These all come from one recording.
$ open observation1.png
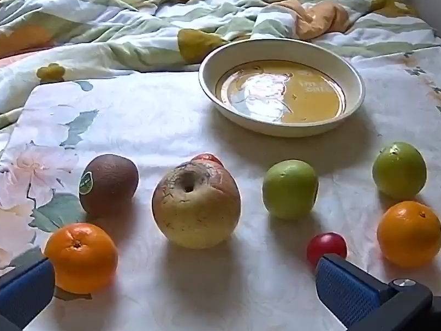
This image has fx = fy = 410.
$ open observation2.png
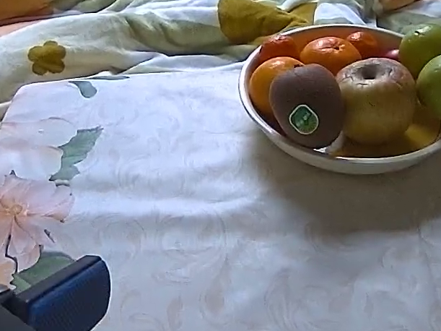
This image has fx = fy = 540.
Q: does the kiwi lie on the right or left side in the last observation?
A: right
